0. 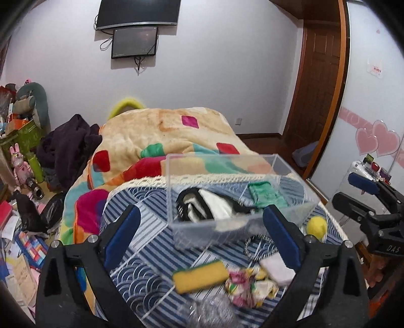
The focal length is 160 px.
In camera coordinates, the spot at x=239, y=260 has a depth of 196 millimeters.
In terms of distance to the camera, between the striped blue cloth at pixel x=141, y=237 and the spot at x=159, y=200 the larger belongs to the spot at x=159, y=200.
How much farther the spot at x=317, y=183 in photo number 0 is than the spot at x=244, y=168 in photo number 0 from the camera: 781 millimeters.
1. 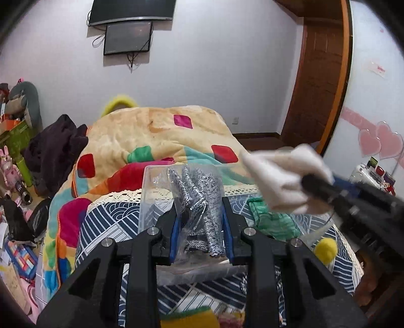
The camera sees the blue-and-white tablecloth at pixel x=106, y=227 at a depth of 191 millimeters.
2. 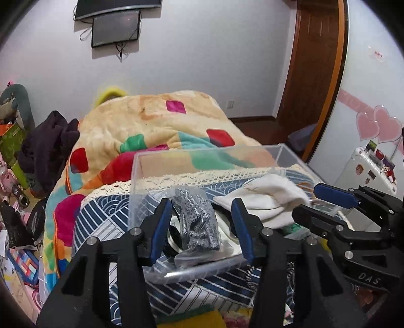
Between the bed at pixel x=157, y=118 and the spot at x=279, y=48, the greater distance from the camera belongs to the spot at x=279, y=48.
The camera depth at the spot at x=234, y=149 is 238 millimeters.
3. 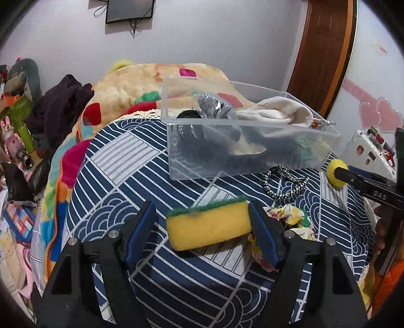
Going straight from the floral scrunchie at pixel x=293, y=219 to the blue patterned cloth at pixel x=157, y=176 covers 144 millimeters.
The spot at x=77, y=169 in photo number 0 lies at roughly 481 millimeters from the camera.
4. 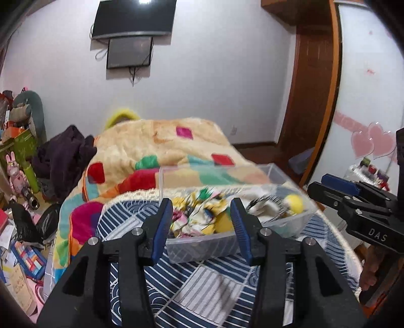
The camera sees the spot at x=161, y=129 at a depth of 721 millimeters.
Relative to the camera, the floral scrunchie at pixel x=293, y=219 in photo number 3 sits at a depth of 121 millimeters.
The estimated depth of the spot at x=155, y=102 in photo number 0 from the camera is 1368 millimeters.
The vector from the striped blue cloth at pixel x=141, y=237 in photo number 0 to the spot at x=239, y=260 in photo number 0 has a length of 153 millimeters.
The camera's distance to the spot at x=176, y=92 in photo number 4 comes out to 1380 millimeters.
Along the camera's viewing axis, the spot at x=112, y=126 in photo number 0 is 638 millimeters out.
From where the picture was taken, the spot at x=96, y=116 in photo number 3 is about 433 millimeters away.
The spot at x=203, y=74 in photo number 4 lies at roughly 1377 millimeters from the camera.
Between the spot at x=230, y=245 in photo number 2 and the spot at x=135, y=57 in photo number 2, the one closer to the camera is the spot at x=230, y=245 in photo number 2.
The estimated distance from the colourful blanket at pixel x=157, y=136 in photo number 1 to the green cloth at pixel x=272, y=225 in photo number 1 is 494 millimeters.
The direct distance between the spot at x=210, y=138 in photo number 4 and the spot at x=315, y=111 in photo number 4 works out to 1621 millimeters.
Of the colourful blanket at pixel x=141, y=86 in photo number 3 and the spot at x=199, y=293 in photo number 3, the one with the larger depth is the colourful blanket at pixel x=141, y=86 in photo number 3.
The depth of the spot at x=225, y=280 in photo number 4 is 171 millimeters.
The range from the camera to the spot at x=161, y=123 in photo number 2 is 523 millimeters.
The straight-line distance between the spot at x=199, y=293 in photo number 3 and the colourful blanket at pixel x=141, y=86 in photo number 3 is 631 millimeters.
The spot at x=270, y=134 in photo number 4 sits 2188 millimeters from the camera.
